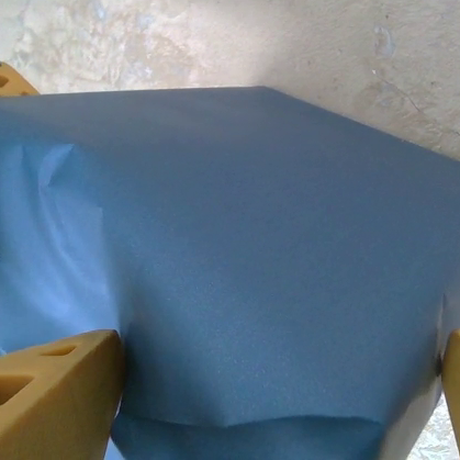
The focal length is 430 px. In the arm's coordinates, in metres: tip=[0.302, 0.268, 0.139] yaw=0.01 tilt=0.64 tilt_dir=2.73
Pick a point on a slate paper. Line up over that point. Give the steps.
Slate paper: at (284, 259)
Where the gripper would land: (283, 349)
Gap right in the picture ≈ -0.001 m
Gap up in the picture ≈ 0.020 m
Picture right, in the arm's axes = (cos(yaw), sin(yaw)) = (cos(0.01), sin(0.01)) = (1.000, 0.010)
Picture up, in the arm's axes = (-sin(yaw), cos(yaw)) = (-0.010, 1.000)
Move = gap right × picture right + gap up × picture up = -0.001 × (1.000, 0.010) + 0.020 × (-0.010, 1.000) = (-0.001, 0.020) m
Goal = tip + move = (0.302, 0.268) + (-0.001, 0.020) = (0.301, 0.288) m
Length of the move = √((-0.001)² + 0.020²) = 0.02002 m
Lined up to begin with (within 0.02 m)? 0.02002 ≥ 0.02, so no
